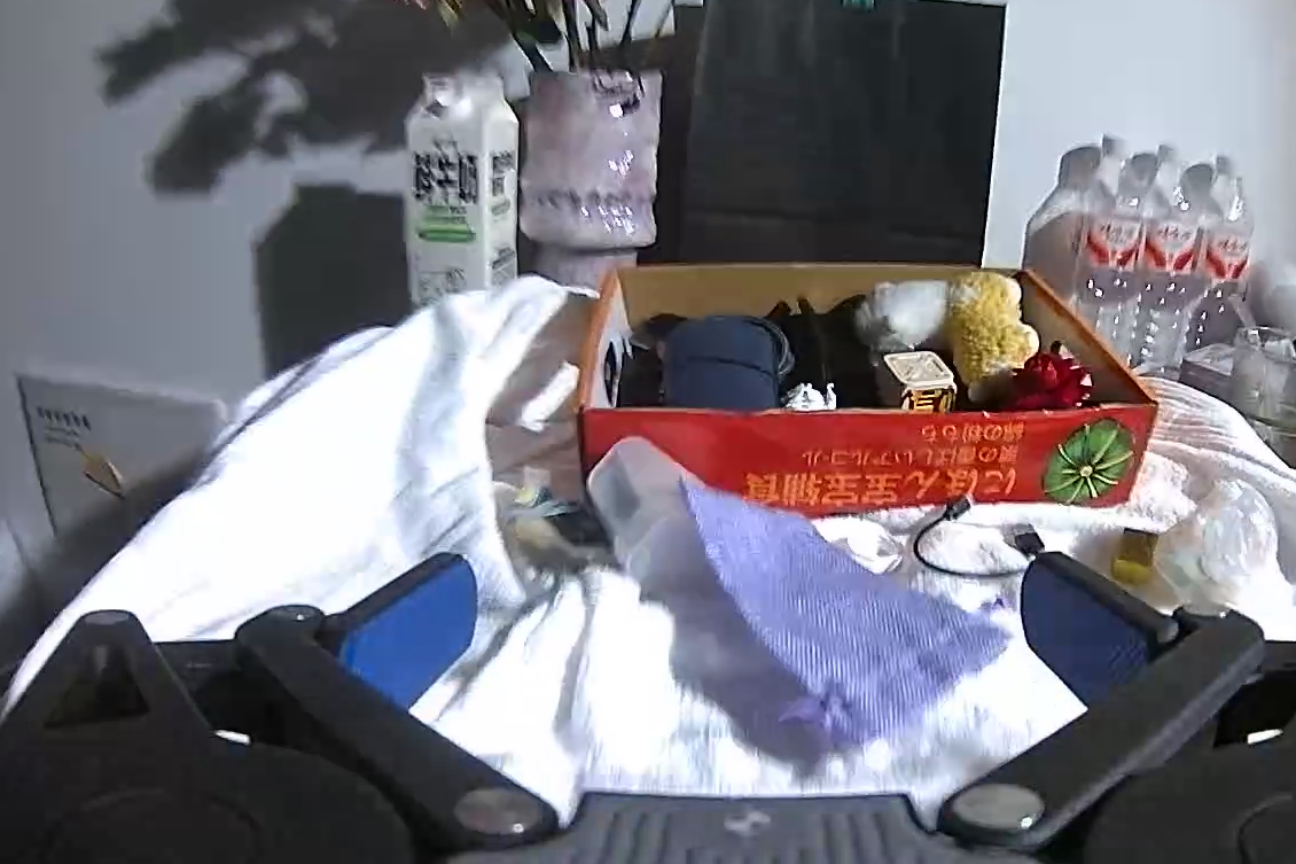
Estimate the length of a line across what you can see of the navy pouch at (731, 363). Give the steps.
Actual size ≈ 8.3 cm
Edge pixels: (662, 363), (789, 363)
Size in the image = 789 − 662 = 127 px
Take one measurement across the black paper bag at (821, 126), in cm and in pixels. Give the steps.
Actual size ≈ 28.1 cm
Edge pixels: (664, 116), (993, 139)
Size in the image = √((993 − 664)² + (139 − 116)²) = 330 px
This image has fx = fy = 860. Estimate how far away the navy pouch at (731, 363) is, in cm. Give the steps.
Depth = focal length × actual size ÷ size in the image = 860 × 8.3 ÷ 127 = 56.2 cm
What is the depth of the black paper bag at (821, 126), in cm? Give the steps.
Depth = focal length × actual size ÷ size in the image = 860 × 28.1 ÷ 330 = 73.2 cm
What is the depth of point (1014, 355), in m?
0.55
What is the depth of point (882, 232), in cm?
69.9
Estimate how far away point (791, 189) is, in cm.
69.7
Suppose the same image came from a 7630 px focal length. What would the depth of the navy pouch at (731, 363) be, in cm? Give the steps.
Depth = focal length × actual size ÷ size in the image = 7630 × 8.3 ÷ 127 = 498.7 cm
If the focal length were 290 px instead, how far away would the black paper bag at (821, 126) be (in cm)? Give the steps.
Depth = focal length × actual size ÷ size in the image = 290 × 28.1 ÷ 330 = 24.7 cm
